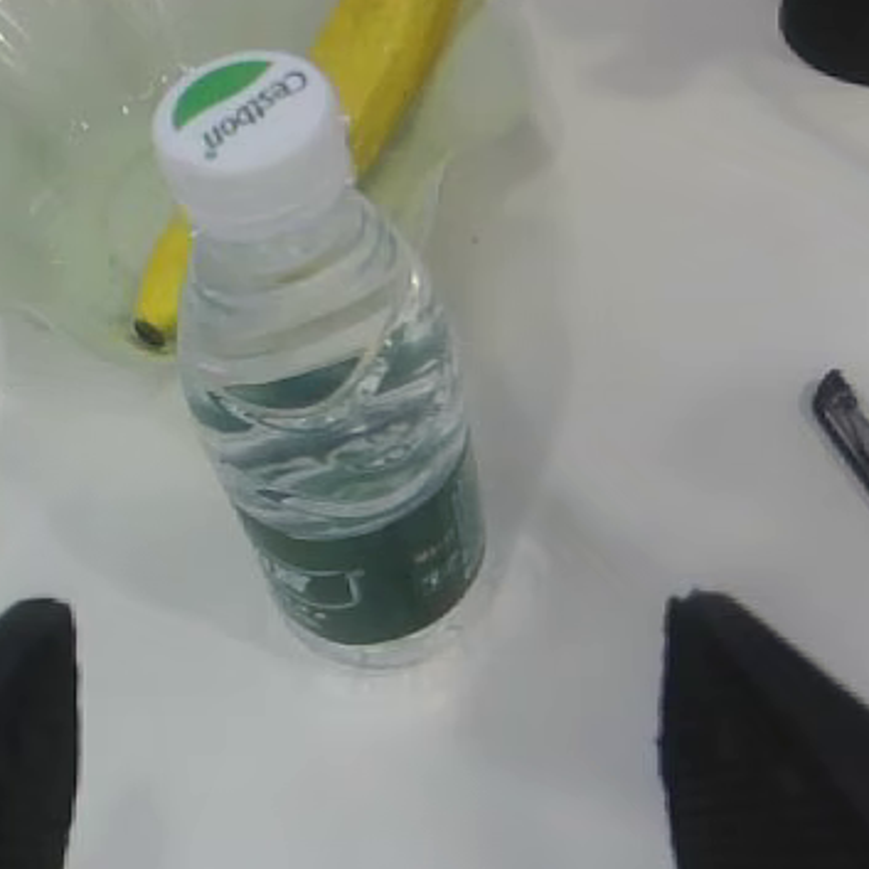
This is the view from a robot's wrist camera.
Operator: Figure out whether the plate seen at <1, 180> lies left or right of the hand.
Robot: left
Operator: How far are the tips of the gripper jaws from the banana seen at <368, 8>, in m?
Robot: 0.322 metres
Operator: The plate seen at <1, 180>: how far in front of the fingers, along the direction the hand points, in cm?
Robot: 33.2 centimetres
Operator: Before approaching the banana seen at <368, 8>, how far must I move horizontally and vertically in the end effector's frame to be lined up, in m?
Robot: 0.003 metres right, then 0.037 metres up
